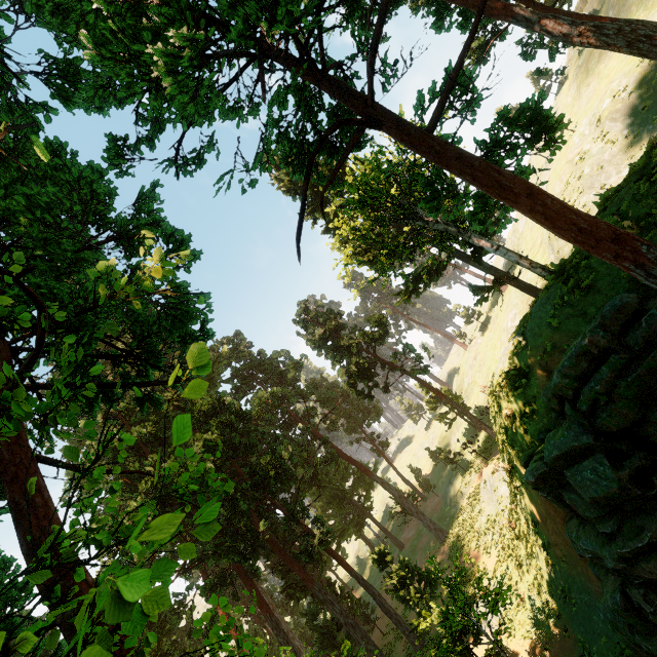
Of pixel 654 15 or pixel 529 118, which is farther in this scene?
pixel 654 15

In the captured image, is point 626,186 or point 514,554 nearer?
point 626,186

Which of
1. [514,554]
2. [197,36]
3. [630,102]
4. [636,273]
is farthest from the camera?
[630,102]

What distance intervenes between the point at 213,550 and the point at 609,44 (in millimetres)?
32730

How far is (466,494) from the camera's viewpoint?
32.3 meters

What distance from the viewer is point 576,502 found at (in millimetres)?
9516

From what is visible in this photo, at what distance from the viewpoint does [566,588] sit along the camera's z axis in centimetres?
1270

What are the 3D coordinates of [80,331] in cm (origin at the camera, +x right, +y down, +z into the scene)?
(-903, 9, 1196)

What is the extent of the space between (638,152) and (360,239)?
75.0ft

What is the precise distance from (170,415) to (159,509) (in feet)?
26.5

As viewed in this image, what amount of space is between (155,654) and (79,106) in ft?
136

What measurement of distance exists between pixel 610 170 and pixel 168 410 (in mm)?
40410

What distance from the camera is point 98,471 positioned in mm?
4539

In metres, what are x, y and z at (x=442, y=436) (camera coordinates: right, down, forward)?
(19.65, 18.60, 56.41)

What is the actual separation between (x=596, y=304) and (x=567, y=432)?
4.32 m

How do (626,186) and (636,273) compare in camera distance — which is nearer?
(636,273)

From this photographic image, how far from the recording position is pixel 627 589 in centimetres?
845

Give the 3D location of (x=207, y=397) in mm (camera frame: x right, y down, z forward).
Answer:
(-10442, 5999, 28438)

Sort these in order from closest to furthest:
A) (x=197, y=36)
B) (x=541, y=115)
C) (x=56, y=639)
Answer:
(x=56, y=639) → (x=197, y=36) → (x=541, y=115)

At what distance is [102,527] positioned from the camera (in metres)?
4.04

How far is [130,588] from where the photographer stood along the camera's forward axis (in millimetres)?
1215

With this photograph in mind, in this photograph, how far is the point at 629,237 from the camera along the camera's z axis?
6.04m

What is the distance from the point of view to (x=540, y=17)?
44.4 feet
